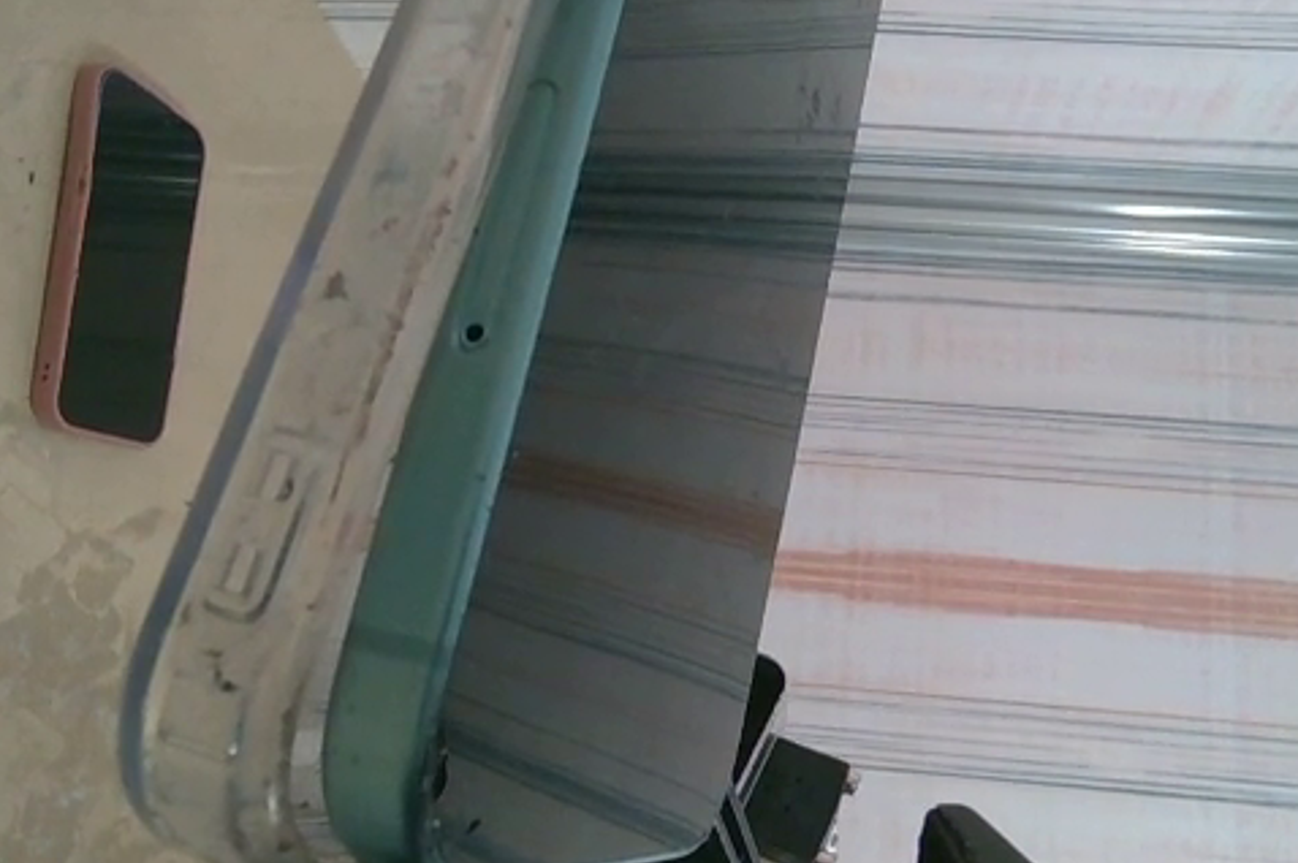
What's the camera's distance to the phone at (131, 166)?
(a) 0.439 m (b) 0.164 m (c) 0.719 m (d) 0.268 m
(a) 0.439 m
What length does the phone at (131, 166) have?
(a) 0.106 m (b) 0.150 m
(b) 0.150 m
